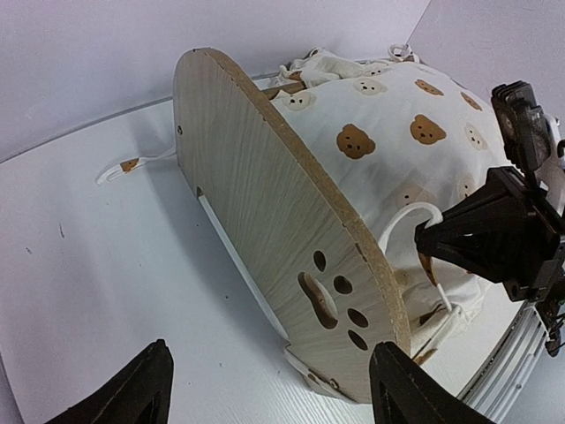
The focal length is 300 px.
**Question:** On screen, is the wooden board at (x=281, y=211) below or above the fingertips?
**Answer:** above

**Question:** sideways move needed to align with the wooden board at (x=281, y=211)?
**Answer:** 0.5 centimeters right

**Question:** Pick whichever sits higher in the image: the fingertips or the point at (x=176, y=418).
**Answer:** the fingertips

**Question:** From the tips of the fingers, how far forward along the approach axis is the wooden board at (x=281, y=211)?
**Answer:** 13.1 centimeters

